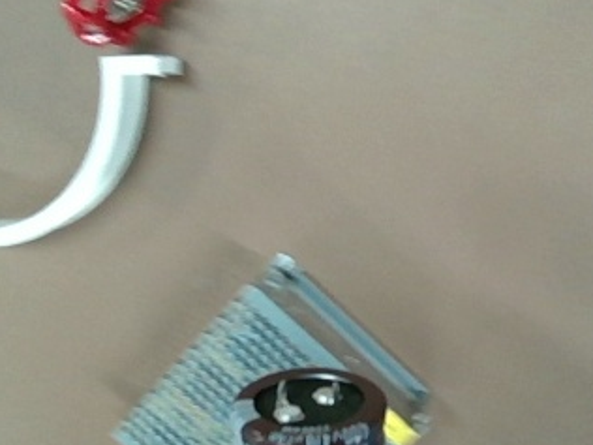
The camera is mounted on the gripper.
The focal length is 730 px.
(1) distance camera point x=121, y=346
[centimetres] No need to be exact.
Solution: 39
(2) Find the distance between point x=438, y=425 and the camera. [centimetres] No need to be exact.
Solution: 35
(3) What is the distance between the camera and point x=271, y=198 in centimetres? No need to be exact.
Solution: 35
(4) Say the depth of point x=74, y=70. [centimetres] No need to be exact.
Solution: 36
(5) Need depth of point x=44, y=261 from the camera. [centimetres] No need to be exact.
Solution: 38
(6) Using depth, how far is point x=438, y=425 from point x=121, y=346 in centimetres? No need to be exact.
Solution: 17
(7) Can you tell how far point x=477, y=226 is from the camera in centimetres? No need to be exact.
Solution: 33
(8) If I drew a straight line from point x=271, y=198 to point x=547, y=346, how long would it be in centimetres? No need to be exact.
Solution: 15
